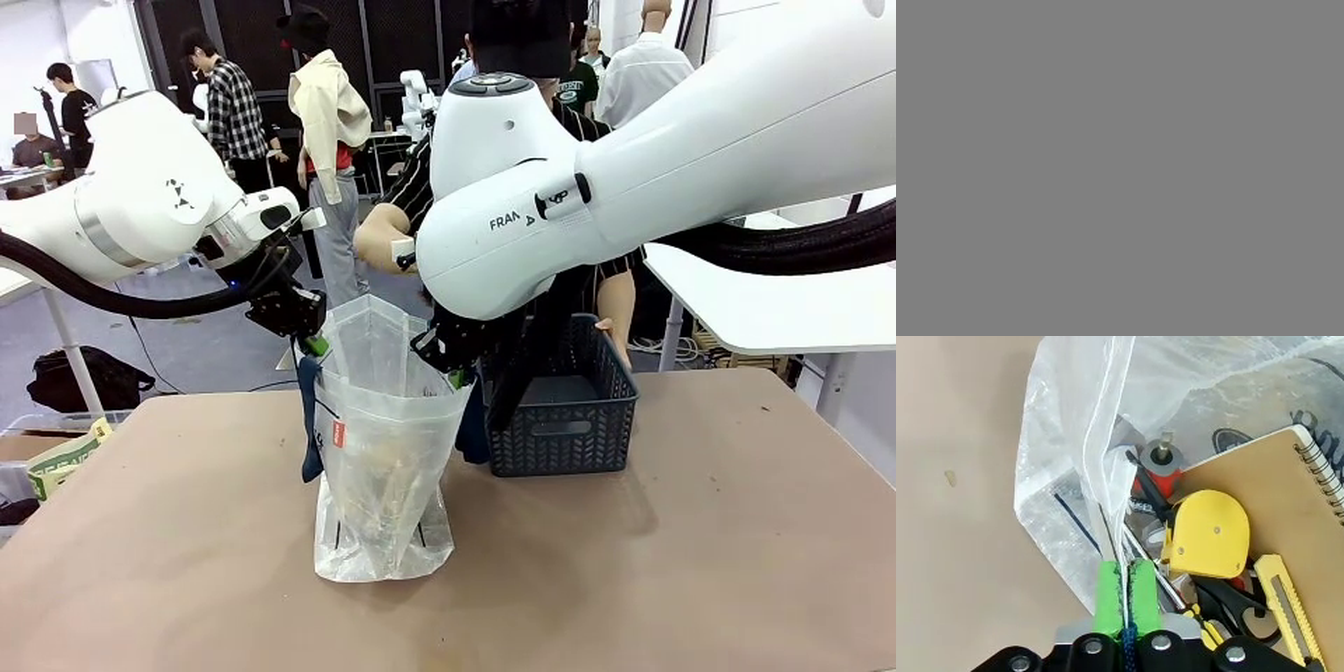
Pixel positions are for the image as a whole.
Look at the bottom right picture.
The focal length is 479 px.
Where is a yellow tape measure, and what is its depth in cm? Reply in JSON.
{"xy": [1208, 535], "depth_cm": 31.5}
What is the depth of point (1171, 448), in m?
0.330
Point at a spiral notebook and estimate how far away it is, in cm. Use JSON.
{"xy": [1316, 548], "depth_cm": 29.6}
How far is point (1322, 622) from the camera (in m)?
0.323
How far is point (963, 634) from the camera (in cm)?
34.5
